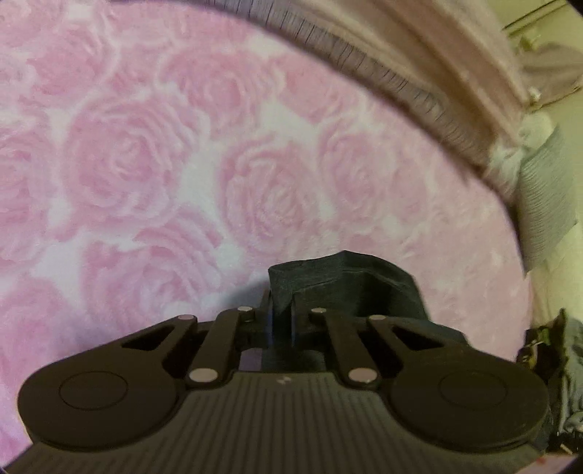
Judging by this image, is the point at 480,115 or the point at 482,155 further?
the point at 482,155

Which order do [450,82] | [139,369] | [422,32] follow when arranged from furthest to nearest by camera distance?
[450,82] > [422,32] > [139,369]

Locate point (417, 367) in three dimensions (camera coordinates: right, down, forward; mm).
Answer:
(36, 34, 62)

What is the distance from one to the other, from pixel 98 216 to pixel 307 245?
0.578 ft

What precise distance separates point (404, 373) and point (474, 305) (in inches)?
19.00

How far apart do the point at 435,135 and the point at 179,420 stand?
0.541 metres

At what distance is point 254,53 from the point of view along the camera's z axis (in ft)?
0.830

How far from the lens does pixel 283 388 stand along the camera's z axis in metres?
0.059

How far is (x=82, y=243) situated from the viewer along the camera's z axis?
154mm

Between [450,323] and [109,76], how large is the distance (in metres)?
0.524

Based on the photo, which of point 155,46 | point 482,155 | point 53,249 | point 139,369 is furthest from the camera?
point 482,155

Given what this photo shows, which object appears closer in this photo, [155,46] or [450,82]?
[155,46]

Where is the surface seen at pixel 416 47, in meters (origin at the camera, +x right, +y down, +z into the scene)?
(0.189, -0.278, 0.285)

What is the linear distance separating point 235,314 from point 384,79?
0.413 meters

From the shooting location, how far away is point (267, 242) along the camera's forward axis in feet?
0.743

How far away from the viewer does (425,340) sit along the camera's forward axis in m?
0.079

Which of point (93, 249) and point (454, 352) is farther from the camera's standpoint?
point (93, 249)

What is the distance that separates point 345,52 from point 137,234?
1.165 feet

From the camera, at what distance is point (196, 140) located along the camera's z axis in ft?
0.687

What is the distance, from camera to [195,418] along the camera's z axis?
47mm

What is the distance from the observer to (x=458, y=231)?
16.09 inches

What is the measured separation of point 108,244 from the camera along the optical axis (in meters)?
0.165

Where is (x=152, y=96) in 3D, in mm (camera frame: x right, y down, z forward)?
(-116, -127, 194)
